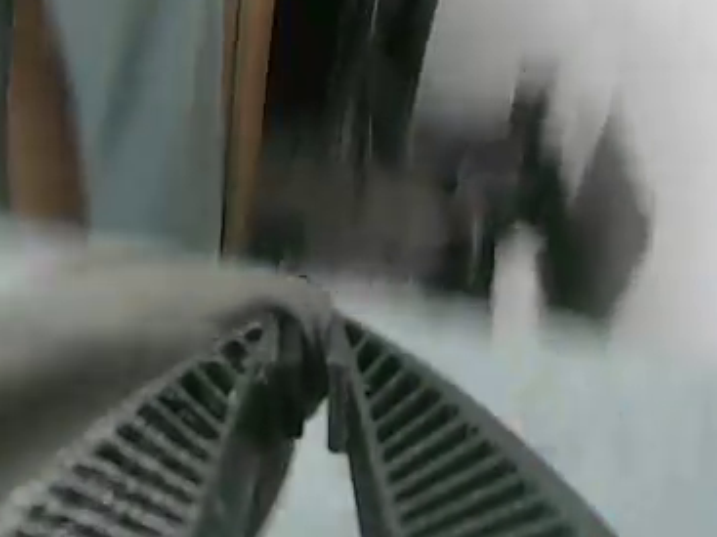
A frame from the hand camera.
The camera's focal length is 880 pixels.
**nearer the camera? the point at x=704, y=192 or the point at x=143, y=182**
point at x=143, y=182

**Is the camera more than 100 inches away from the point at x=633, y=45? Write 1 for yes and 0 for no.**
0

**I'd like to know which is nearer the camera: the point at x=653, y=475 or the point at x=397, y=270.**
point at x=653, y=475

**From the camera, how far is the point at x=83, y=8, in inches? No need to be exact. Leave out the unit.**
32

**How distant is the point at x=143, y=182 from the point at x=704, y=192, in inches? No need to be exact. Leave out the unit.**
30

